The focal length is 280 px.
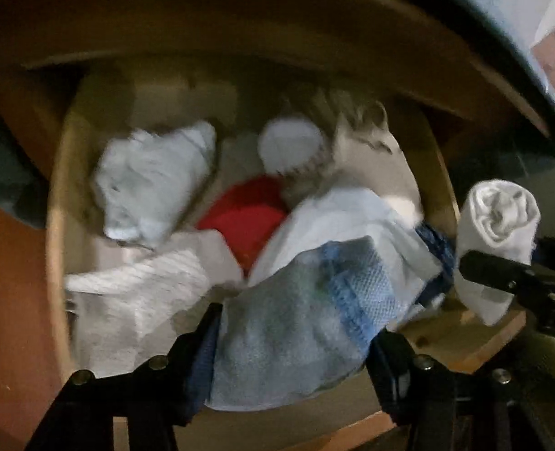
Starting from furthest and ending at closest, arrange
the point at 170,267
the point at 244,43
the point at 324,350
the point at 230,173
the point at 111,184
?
the point at 230,173
the point at 111,184
the point at 170,267
the point at 244,43
the point at 324,350

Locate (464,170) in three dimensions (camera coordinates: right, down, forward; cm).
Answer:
(24.7, -7.4, 30.6)

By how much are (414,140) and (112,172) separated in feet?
1.10

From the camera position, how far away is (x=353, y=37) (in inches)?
4.55

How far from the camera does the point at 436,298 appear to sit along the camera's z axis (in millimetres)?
262

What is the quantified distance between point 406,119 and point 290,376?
0.35 metres

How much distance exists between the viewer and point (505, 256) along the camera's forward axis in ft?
0.42

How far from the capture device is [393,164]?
272 millimetres

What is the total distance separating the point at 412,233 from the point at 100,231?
26.3cm

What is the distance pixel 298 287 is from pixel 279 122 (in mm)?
161

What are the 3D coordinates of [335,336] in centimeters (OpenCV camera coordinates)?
(2.0, 3.8, 8.9)

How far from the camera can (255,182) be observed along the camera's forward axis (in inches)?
8.64

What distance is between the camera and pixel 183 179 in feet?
0.68

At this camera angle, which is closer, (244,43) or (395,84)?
(244,43)

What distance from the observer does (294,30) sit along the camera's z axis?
11.3 cm

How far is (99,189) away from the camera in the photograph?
19.0 cm

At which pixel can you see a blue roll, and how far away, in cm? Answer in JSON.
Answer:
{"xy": [295, 327], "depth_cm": 9.2}

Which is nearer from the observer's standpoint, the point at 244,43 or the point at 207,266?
the point at 244,43
